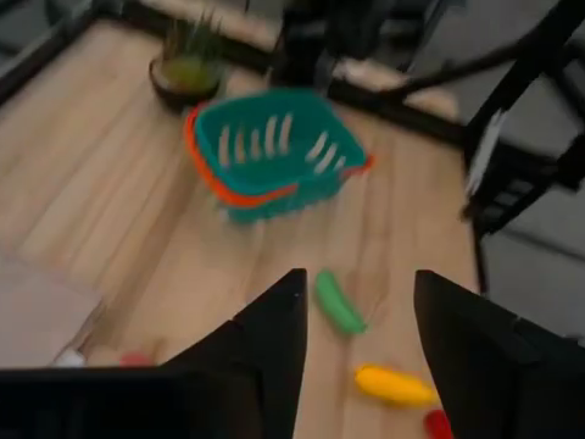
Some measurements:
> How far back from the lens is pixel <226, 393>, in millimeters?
46mm
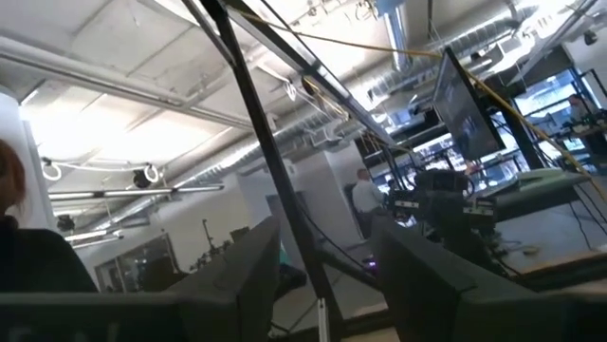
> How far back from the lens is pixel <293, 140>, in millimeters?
5020mm
